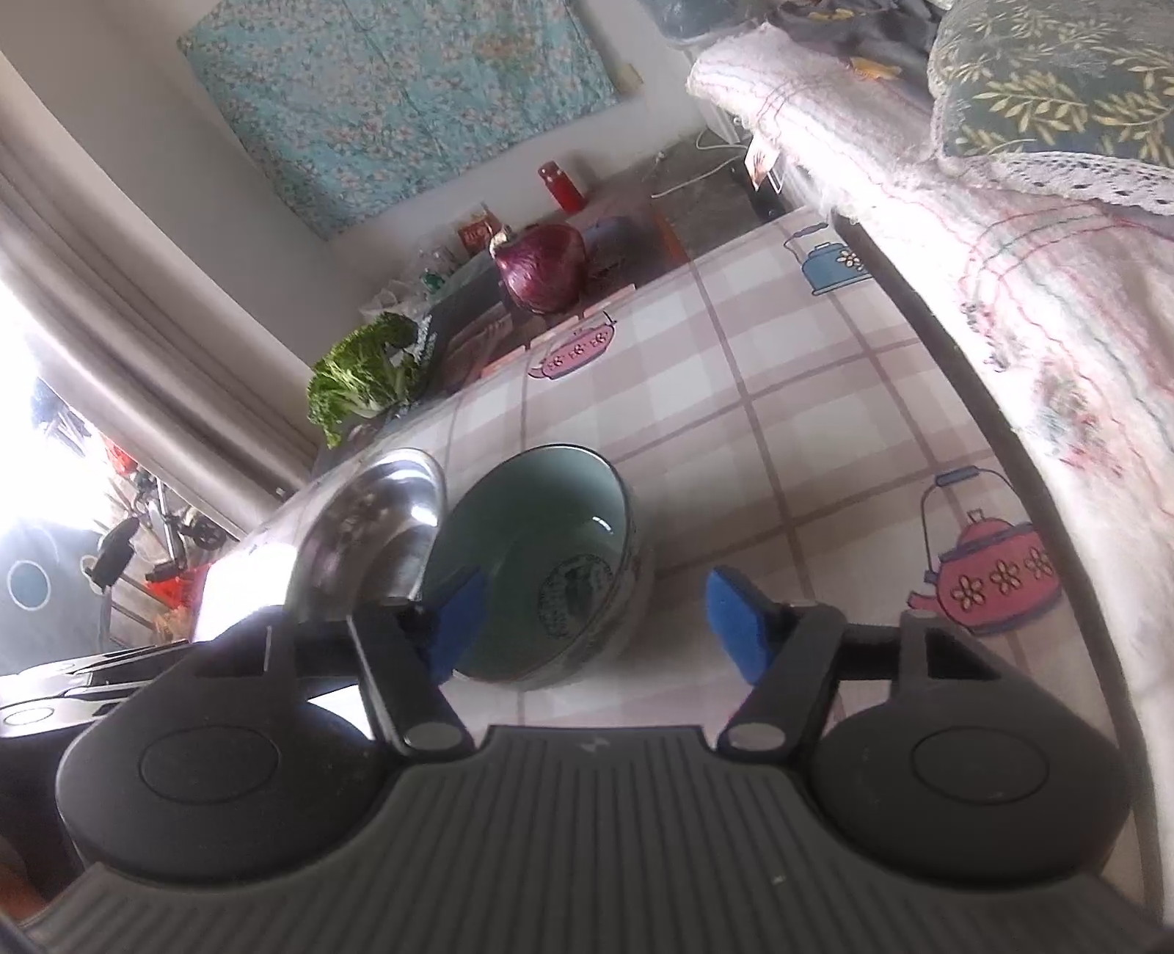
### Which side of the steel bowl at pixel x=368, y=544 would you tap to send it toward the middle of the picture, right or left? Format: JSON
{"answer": "left"}

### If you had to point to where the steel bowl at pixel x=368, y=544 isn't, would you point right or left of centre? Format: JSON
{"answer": "right"}

